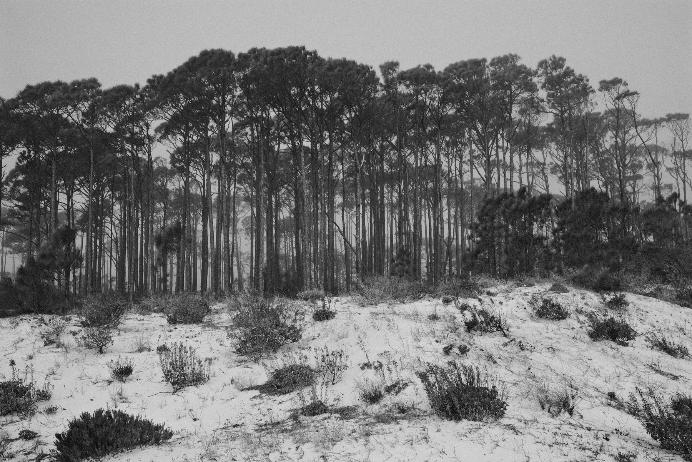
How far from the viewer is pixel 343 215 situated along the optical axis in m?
25.0

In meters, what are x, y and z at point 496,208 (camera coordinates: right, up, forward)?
(5.35, 0.80, 13.88)

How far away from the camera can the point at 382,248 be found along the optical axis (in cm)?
2266

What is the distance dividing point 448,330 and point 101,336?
6.47 metres

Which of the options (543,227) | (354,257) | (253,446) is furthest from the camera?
(354,257)

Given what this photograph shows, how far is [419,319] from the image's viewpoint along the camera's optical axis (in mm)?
7852

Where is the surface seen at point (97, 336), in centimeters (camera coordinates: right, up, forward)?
(-464, -196, 727)

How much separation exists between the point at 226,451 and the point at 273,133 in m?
19.8

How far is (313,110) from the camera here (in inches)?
730

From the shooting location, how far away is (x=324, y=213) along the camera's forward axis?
18.4 metres

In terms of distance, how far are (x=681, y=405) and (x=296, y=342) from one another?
5759mm

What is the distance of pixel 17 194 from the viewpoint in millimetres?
24406

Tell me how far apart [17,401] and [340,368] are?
4383mm

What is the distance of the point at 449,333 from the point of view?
693 centimetres

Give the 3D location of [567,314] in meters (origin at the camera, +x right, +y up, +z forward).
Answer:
(4.32, -1.63, 7.61)

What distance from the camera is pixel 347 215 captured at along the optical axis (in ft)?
120

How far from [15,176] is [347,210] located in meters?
24.3

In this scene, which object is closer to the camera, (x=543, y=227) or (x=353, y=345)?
(x=353, y=345)

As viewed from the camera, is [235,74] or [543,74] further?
[543,74]

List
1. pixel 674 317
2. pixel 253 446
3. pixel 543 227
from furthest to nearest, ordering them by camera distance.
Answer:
pixel 543 227, pixel 674 317, pixel 253 446

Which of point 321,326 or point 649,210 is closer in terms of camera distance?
point 321,326

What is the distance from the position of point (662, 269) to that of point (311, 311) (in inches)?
402

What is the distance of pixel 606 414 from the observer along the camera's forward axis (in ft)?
15.0
